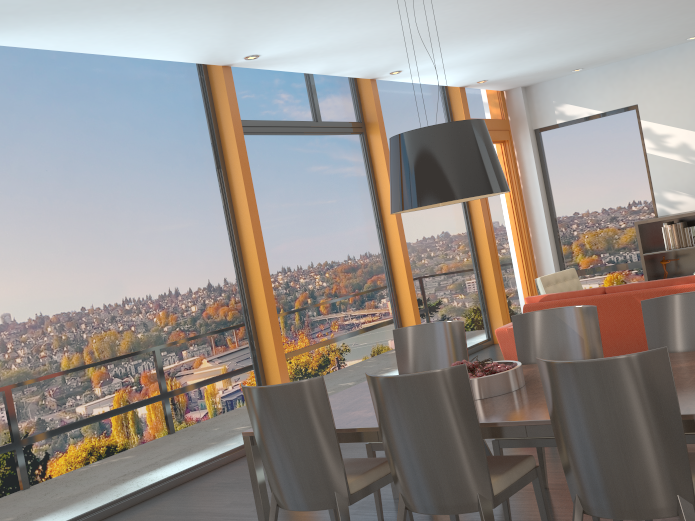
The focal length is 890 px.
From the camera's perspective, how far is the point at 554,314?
4.70 m

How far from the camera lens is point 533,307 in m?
6.78

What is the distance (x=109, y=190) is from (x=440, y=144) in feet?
10.9

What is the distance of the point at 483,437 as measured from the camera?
11.5 ft

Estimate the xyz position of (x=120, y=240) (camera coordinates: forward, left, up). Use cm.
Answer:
(644, 164, 14)

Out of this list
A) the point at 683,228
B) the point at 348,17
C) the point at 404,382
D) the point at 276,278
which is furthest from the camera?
the point at 683,228

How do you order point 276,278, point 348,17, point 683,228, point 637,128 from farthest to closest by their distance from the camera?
point 637,128 → point 683,228 → point 276,278 → point 348,17

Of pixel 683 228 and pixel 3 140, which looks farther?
pixel 683 228

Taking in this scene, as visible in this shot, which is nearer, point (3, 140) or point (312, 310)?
point (3, 140)

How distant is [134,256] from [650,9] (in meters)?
5.22

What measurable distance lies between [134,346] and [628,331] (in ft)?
11.7

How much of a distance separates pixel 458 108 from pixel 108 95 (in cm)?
524

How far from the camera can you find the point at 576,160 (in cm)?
1152

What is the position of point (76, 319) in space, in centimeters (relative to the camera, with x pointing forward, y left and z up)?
(605, 184, -40)

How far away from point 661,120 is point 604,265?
77.7 inches

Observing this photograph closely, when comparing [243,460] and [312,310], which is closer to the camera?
[243,460]

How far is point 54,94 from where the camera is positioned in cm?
616

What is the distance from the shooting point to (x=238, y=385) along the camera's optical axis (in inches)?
284

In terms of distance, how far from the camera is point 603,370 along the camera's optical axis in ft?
9.66

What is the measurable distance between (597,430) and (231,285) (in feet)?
15.3

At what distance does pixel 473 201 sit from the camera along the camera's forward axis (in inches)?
424

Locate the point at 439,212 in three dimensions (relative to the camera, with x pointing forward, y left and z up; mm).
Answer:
(10258, -1067, 556)

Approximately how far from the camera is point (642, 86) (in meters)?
10.9
